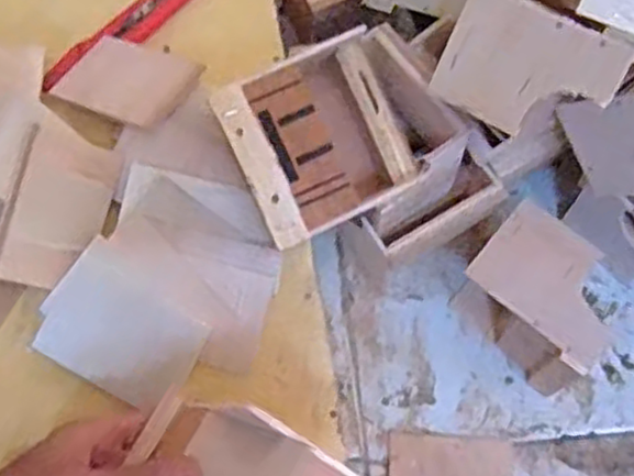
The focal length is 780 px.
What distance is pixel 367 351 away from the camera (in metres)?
0.62

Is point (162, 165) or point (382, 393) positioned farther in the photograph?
point (382, 393)

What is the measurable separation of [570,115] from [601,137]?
0.083 feet

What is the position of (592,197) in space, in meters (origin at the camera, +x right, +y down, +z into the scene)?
(0.192, -0.028, 0.542)

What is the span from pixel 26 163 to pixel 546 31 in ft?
1.02

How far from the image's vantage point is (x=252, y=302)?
18.72 inches

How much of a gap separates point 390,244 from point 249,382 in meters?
0.14

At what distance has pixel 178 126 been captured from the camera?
0.50 meters

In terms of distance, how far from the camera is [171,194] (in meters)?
0.48

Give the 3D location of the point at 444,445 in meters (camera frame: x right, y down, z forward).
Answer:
(0.096, 0.155, 0.594)

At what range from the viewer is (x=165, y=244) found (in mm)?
476

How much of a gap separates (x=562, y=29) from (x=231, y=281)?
243 mm

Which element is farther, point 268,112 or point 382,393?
point 382,393

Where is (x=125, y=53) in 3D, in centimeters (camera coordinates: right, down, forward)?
(-13.1, -12.6, 52.9)

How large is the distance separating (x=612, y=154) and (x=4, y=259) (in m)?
0.38

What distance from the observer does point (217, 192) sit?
481mm

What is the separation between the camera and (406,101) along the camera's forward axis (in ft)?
1.76

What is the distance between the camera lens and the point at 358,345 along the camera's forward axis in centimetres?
62.4

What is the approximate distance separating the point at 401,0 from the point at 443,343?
26.4 centimetres

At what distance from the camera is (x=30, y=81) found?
20.34 inches

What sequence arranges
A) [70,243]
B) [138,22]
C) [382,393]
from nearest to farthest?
[70,243] < [138,22] < [382,393]

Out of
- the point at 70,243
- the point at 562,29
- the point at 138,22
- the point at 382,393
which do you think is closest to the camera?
the point at 562,29

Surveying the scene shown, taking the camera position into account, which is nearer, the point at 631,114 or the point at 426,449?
the point at 631,114
